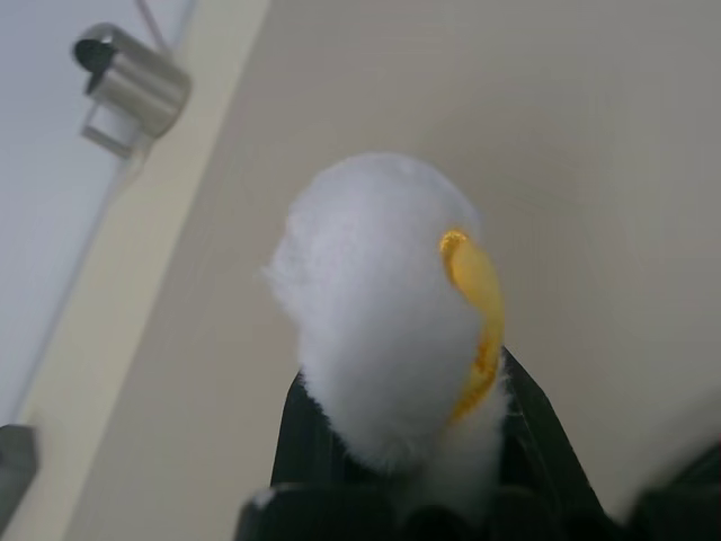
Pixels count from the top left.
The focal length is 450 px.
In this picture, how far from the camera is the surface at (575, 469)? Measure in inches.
Somewhere near 2.4 inches.
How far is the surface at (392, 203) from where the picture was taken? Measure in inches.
Close to 2.5 inches.
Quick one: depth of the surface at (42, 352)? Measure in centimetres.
Looks like 54.5 centimetres.
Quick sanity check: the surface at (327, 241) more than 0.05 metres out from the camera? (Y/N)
Y
